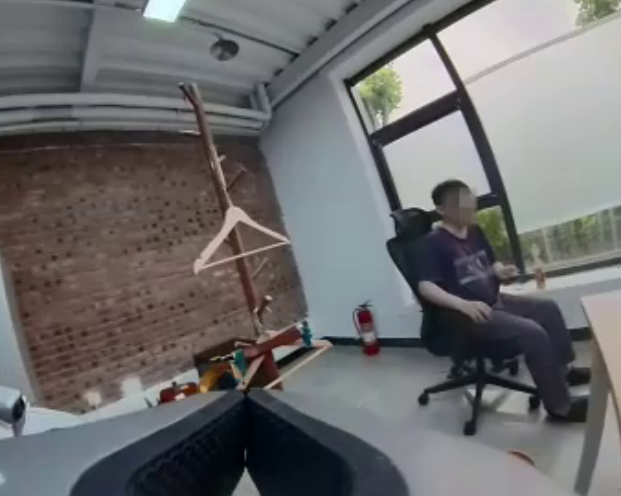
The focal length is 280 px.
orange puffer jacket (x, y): Not in view.
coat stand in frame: True.
